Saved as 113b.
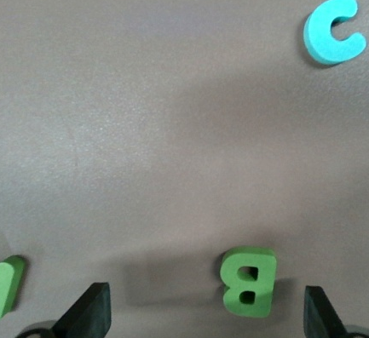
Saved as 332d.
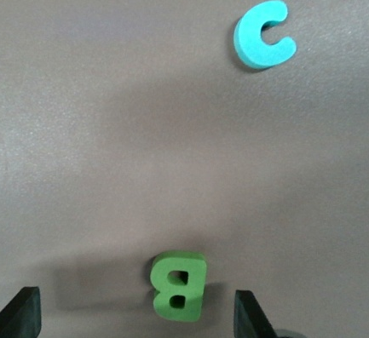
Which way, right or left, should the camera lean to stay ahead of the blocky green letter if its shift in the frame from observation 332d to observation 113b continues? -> right
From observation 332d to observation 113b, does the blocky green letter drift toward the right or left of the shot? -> right
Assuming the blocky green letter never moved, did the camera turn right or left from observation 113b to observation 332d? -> right
